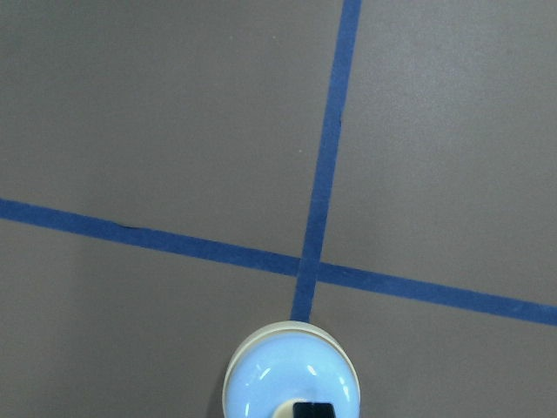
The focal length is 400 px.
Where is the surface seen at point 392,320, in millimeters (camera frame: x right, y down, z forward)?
(57, 57, 202)

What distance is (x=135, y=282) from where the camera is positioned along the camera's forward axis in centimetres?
20.1

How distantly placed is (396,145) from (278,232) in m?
0.077

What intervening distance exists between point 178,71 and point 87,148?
0.062 meters

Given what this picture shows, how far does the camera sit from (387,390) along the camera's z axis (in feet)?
0.651

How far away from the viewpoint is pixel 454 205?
209 mm

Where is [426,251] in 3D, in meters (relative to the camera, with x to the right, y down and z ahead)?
(0.076, 0.022, 0.206)

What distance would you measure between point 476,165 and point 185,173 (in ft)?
0.500

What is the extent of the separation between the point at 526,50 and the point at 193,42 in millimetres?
182

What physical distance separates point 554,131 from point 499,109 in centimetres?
3.2

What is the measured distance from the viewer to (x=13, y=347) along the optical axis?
19.7 centimetres

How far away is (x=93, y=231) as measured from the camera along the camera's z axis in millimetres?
203

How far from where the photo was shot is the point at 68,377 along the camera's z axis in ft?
0.642

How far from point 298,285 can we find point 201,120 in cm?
9.9

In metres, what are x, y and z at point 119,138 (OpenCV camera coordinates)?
(-0.083, -0.036, 0.208)

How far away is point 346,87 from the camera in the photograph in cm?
21.4

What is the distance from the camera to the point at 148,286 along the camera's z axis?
7.92 inches

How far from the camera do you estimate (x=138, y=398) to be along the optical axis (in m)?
0.196
